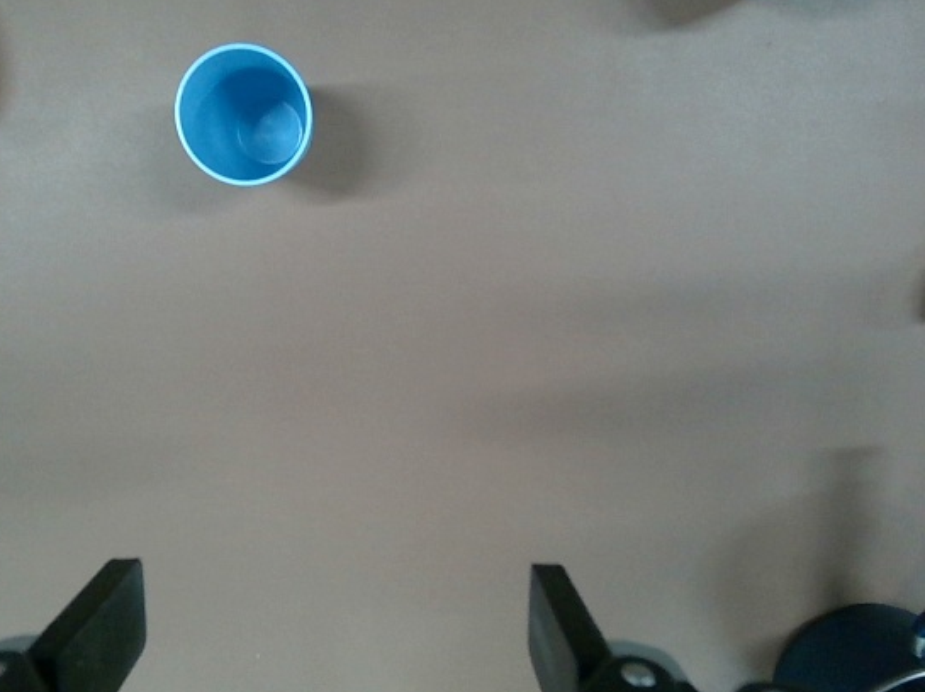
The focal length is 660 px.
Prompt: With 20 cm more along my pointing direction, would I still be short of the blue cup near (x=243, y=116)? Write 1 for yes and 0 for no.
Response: 1

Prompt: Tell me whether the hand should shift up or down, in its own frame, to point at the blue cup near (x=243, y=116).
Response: up

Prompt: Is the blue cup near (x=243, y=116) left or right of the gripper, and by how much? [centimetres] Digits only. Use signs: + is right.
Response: -8.7

